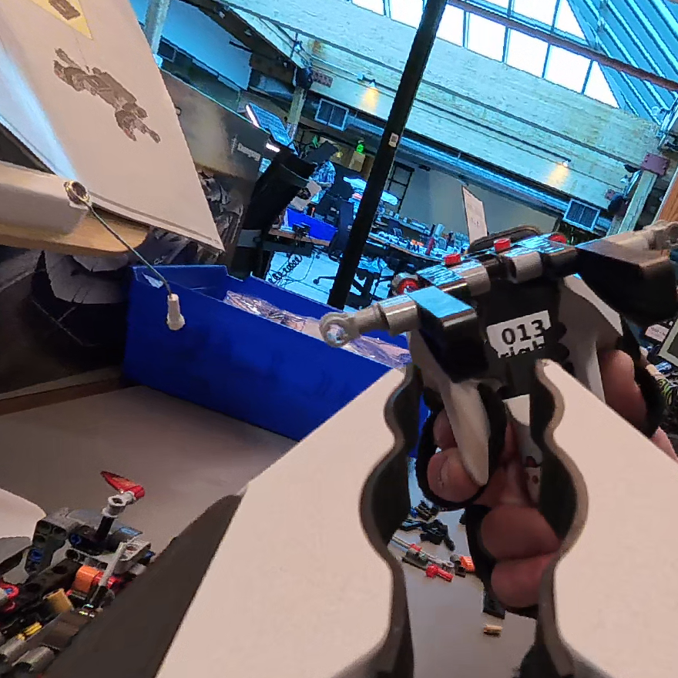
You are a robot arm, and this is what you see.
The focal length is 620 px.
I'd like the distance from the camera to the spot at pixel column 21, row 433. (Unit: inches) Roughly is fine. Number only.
18
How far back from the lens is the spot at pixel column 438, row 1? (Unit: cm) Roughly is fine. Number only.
169
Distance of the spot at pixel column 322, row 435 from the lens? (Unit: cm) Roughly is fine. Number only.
11
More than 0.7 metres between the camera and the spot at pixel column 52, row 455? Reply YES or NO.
NO
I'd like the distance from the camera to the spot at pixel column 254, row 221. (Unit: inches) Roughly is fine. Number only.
111
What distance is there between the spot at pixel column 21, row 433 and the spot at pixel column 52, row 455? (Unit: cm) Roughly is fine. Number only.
3
